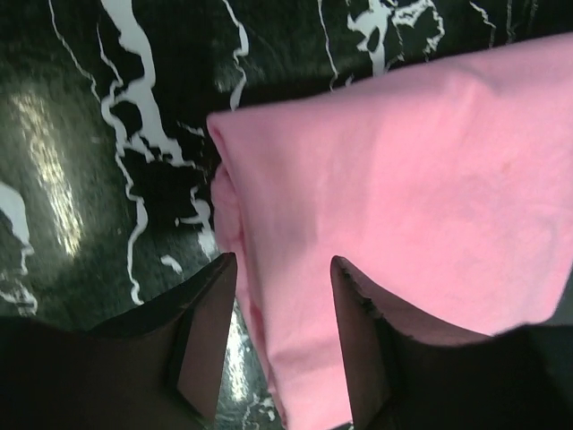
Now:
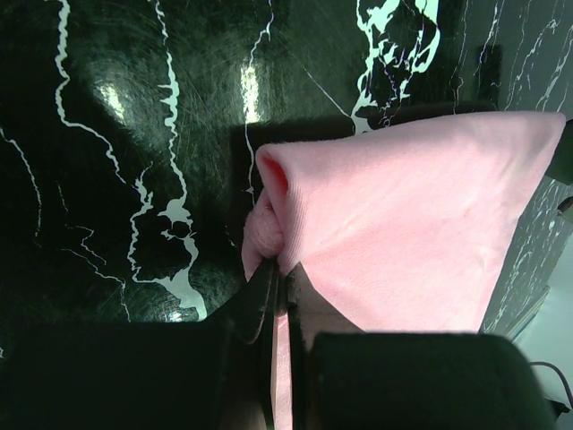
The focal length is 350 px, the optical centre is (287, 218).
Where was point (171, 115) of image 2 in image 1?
out of view
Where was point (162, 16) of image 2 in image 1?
out of view
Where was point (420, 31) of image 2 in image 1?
out of view
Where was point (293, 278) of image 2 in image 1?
moved
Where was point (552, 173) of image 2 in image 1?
out of view
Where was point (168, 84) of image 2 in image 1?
out of view
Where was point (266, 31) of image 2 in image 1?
out of view
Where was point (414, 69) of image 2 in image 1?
out of view
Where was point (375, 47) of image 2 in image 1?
out of view
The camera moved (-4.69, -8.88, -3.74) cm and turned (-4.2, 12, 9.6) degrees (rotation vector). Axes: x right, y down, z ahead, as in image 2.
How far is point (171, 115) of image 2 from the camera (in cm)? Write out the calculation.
Match in image 1: out of view, so can't triangulate
Depth ≈ 10.2 cm
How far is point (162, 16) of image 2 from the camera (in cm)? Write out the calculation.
Match in image 1: out of view, so can't triangulate
Depth ≈ 8.9 cm
